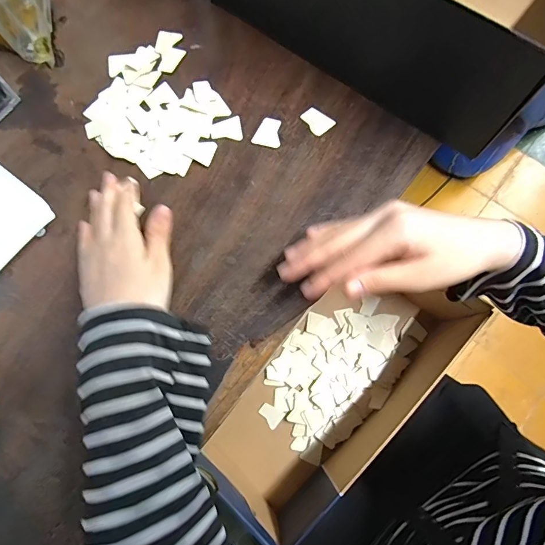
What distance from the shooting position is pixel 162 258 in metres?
0.310

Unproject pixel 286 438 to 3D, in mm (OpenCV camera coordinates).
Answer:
(18, 211, 473)

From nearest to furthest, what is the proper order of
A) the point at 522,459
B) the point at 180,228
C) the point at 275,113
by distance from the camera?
the point at 180,228
the point at 275,113
the point at 522,459

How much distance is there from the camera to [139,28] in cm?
41.9

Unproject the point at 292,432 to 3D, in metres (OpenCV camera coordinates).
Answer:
(0.025, 0.203, 0.472)

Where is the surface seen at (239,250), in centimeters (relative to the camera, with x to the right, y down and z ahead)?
(-3.0, -1.9, 34.3)

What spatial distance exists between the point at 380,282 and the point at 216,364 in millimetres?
147

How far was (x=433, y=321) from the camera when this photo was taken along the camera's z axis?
0.503 meters

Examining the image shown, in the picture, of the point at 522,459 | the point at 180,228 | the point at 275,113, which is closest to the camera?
the point at 180,228

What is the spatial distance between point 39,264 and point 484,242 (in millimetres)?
373

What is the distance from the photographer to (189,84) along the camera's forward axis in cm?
39.7

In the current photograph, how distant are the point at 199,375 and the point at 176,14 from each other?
1.256 feet

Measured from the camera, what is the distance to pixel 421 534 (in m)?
0.385

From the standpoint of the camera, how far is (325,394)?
0.475 meters

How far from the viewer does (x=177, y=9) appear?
0.428m

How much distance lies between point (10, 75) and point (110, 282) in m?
0.284

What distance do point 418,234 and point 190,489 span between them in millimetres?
239

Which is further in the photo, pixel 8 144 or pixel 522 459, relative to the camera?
pixel 522 459

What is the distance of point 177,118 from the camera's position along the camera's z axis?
0.380 meters

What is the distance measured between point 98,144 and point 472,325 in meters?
0.428

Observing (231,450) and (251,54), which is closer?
(251,54)

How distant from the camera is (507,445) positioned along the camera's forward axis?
44.7 centimetres

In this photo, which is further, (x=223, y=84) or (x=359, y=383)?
(x=359, y=383)
